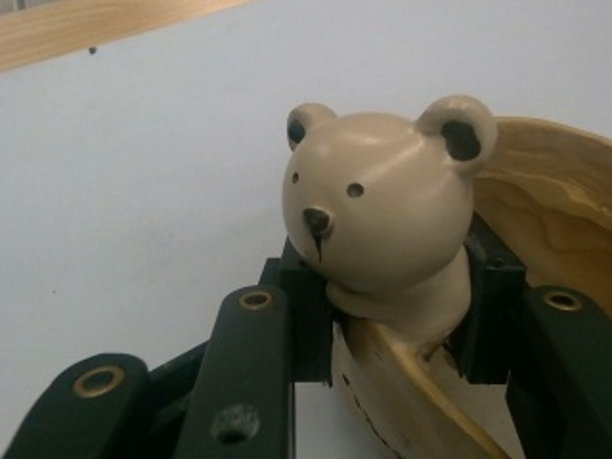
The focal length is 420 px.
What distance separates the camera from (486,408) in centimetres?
11.4

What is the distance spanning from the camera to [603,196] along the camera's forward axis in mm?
76

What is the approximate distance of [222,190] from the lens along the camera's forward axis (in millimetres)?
182

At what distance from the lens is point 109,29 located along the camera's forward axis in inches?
11.23

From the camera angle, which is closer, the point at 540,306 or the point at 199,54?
the point at 540,306

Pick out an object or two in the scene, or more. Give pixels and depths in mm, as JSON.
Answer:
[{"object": "wooden cup", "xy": [603, 249], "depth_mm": 83}]

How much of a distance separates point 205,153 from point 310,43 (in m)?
0.093

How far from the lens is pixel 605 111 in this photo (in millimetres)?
190

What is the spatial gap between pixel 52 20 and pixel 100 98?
0.128 meters

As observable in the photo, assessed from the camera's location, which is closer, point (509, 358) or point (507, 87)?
point (509, 358)

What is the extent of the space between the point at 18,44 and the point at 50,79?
8.5 cm

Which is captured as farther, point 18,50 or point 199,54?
point 18,50

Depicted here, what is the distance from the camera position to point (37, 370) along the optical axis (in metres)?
0.147

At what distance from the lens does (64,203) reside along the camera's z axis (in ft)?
0.605

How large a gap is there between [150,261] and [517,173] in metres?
0.135

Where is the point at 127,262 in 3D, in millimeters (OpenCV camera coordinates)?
(-69, 13, 167)

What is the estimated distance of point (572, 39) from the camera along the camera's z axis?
8.67 inches

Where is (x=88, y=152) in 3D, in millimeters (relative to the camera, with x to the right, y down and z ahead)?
(-100, -36, 199)
